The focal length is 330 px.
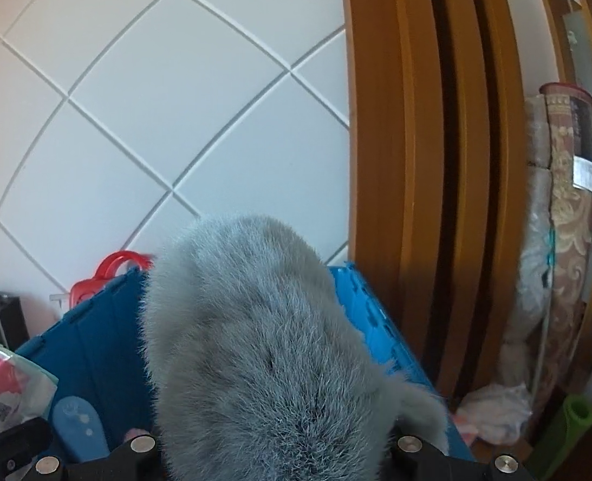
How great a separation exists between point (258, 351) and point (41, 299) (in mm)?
973

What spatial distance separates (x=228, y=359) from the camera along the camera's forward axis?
2.96 inches

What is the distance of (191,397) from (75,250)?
857 millimetres

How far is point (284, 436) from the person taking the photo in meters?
0.07

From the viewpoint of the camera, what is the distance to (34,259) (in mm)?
709

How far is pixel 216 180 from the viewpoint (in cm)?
73.8

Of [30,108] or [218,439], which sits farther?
[30,108]

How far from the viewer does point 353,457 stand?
0.213 ft

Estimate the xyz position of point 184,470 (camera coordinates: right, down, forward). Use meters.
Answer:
(-0.028, 0.058, 0.067)

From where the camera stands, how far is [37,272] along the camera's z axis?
717 millimetres

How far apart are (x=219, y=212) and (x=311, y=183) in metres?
0.22

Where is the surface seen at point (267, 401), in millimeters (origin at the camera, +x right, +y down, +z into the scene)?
(-6, 36, 69)

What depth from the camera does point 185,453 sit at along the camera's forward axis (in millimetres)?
69

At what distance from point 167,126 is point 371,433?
754 millimetres

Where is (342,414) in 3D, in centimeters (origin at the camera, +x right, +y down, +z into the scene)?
(1.1, 4.0, 6.9)

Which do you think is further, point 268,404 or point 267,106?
point 267,106

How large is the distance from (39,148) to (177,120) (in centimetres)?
38.8

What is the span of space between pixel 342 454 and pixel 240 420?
0.03 metres

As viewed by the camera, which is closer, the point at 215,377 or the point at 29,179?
the point at 215,377

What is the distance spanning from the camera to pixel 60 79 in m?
0.61

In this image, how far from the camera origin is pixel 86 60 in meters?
0.61
